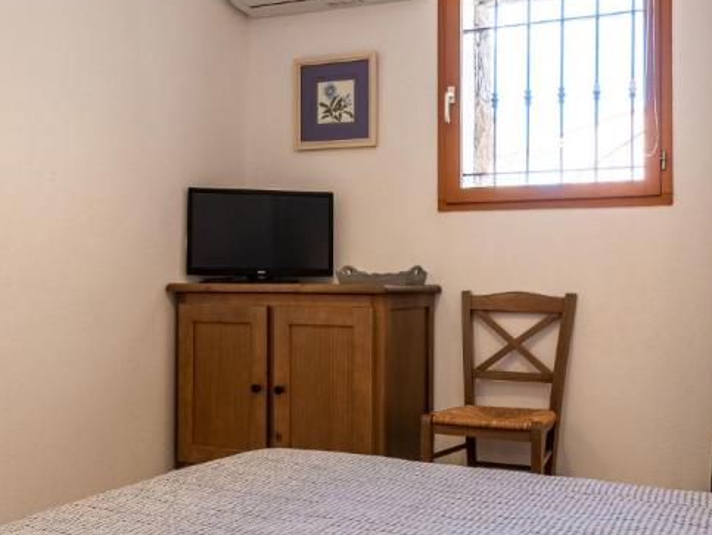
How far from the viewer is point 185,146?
3.64 metres

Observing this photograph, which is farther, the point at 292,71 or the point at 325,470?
the point at 292,71

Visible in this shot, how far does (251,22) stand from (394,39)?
783 millimetres

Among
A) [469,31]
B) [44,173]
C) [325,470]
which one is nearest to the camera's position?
[325,470]

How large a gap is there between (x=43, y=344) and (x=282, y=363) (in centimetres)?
87

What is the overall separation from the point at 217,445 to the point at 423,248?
3.97 feet

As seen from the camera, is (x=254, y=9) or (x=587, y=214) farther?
(x=254, y=9)

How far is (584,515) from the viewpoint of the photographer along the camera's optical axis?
5.29 ft

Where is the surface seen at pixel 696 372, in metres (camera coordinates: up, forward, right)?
(-0.40, 2.99, 1.32)

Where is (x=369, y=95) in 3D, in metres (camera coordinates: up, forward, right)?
(0.77, 3.68, 0.07)

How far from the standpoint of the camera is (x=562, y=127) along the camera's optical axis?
333 centimetres

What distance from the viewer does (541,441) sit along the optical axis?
284 centimetres

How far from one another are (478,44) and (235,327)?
1597 millimetres

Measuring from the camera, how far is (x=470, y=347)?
11.0ft

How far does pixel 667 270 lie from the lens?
120 inches

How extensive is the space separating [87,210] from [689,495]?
2.36 m

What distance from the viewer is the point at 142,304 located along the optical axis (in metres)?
3.40

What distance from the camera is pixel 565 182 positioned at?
10.8 ft

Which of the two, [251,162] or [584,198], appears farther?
[251,162]

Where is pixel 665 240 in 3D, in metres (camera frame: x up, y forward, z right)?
(0.10, 3.06, 1.22)

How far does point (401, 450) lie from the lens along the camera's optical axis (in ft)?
10.7

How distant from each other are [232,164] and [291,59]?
0.57 metres

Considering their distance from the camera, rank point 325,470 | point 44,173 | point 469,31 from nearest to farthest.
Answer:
point 325,470
point 44,173
point 469,31
